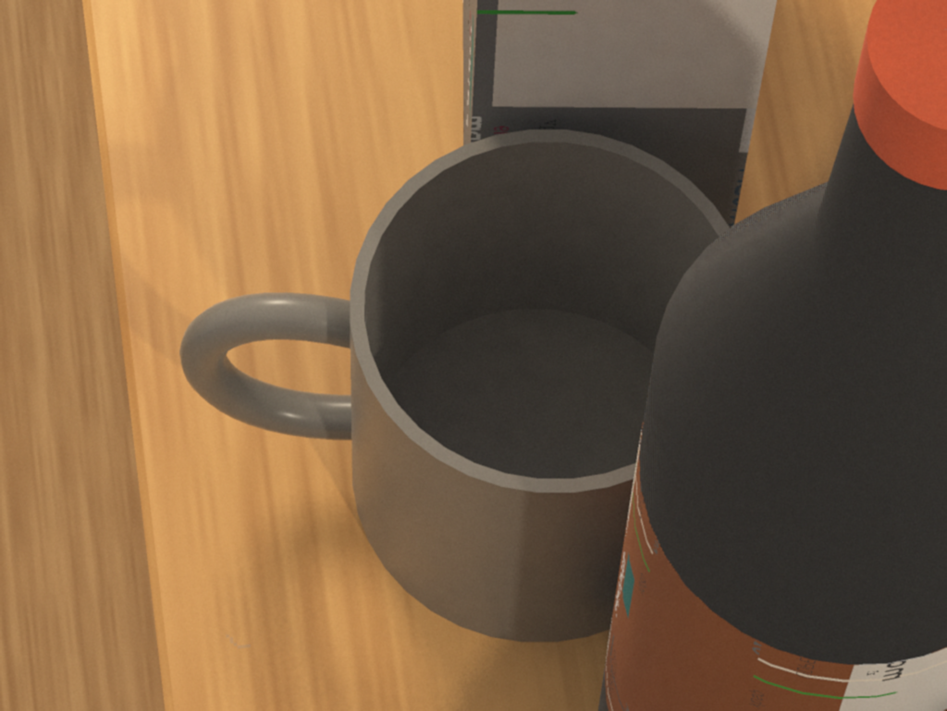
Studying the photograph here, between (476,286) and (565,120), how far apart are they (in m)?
0.061

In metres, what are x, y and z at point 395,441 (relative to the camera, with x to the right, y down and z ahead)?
(-0.016, 0.017, 0.747)

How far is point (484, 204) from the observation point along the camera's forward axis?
0.788 meters

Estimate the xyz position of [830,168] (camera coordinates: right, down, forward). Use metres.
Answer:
(0.083, -0.044, 0.861)

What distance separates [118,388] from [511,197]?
74.9cm

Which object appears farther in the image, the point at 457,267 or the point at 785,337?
the point at 457,267

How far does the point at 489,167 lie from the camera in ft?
2.537

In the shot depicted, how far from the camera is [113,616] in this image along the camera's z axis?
4.846ft

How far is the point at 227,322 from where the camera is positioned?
764 millimetres

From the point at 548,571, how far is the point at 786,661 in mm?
126

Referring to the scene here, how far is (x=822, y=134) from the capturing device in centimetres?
86.5

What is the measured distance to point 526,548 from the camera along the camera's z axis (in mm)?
760

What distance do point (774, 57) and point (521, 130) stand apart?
0.114 m

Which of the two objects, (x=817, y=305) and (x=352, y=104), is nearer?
(x=817, y=305)

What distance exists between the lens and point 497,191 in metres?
0.784

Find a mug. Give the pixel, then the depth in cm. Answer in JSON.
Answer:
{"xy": [492, 366], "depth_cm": 83.2}

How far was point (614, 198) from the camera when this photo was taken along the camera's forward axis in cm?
78.4

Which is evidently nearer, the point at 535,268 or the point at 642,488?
the point at 642,488
